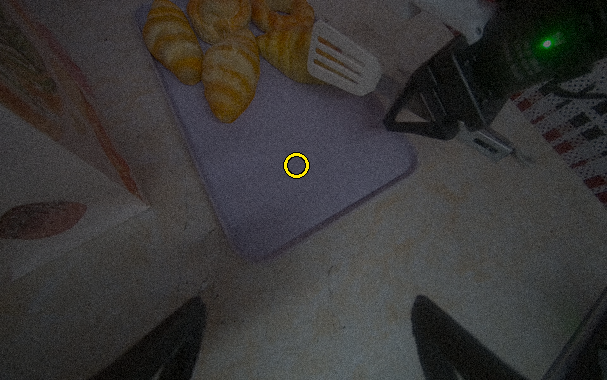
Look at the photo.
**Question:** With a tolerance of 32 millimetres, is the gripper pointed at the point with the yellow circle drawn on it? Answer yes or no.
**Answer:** yes

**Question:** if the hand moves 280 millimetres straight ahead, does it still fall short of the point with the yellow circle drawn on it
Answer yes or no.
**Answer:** no

